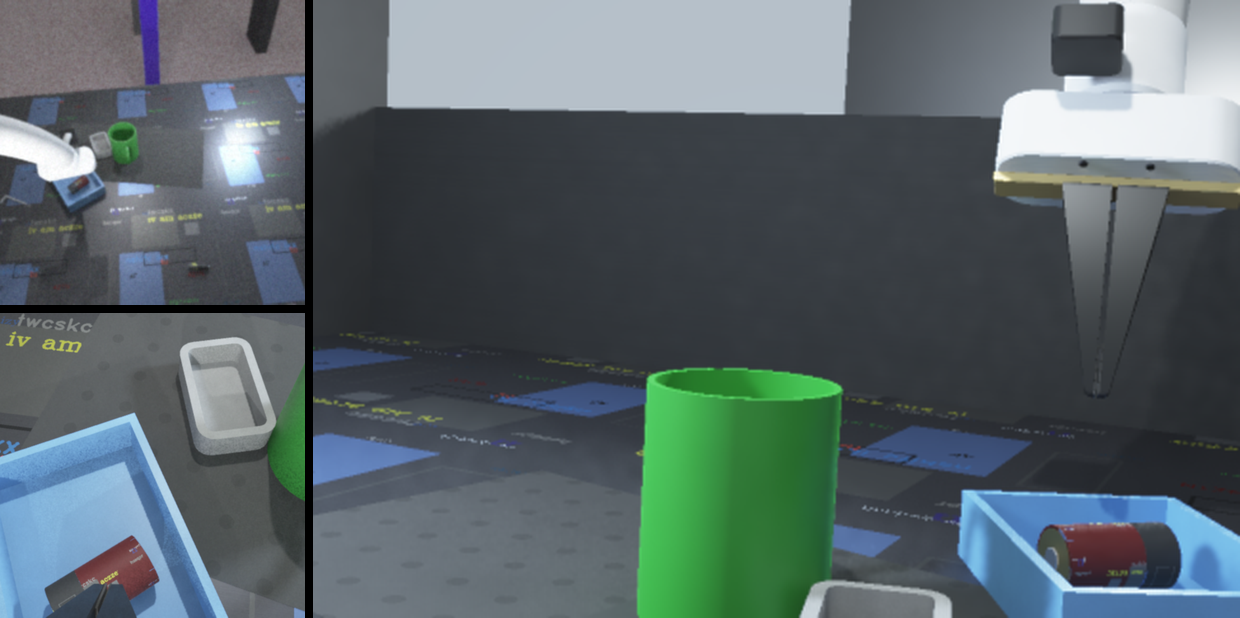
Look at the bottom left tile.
<question>What's the along-axis gap between the gripper tips and the battery?</question>
<answer>About 0.063 m.</answer>
<question>How much lateral travel brings the tool tip in line with the battery?</question>
<answer>0.008 m left.</answer>
